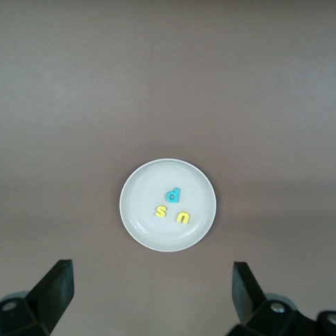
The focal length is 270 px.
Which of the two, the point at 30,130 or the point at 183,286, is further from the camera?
the point at 183,286

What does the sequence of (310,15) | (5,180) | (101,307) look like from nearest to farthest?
(310,15) < (5,180) < (101,307)

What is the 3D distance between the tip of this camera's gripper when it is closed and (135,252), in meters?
0.459

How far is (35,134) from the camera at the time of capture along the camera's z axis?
1.858 ft

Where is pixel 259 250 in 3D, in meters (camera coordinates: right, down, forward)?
(0.201, 0.181, 0.589)

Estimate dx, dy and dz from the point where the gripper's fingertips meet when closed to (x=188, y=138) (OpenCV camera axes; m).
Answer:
(0.050, -0.121, 0.393)

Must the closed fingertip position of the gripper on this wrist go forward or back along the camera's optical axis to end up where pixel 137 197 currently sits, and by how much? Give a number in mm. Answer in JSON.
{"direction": "forward", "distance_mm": 408}

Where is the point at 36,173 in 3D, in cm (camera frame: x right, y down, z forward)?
(-28.0, 1.1, 57.9)

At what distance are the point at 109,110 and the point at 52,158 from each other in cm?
15.8

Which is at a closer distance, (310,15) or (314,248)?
(310,15)

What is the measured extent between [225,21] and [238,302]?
0.528m

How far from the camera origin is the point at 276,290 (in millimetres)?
602

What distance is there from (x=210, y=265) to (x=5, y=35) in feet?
2.097

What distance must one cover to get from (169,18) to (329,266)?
624mm

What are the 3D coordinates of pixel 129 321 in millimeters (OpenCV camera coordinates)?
(-90, 358, 627)

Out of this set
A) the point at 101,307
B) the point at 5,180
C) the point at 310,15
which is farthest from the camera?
the point at 101,307

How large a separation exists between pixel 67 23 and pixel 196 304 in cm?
65.5

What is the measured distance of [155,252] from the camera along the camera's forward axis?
0.598 m

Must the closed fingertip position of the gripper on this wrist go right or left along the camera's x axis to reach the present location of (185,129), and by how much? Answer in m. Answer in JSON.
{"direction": "right", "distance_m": 0.043}

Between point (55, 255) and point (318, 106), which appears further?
point (55, 255)

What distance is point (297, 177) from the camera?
0.562 meters

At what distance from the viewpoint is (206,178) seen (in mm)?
545

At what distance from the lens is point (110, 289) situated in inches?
24.23

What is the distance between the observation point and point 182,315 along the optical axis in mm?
620

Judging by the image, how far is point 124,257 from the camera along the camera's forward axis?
603 millimetres

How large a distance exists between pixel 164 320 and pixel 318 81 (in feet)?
2.028

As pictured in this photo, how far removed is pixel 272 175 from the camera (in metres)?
0.563
